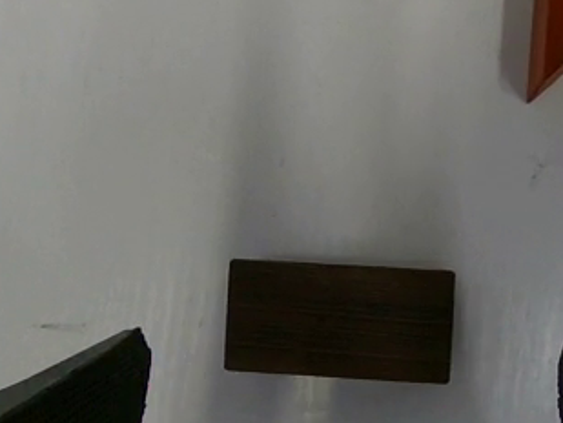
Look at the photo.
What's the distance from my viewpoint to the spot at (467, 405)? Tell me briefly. Along the camera's viewing axis, the spot at (467, 405) is 204mm out.
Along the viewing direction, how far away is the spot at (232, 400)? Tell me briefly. The range from the camera to the spot at (232, 400) is 217mm.
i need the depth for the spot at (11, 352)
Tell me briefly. The range from the camera to the spot at (11, 352) is 230mm.
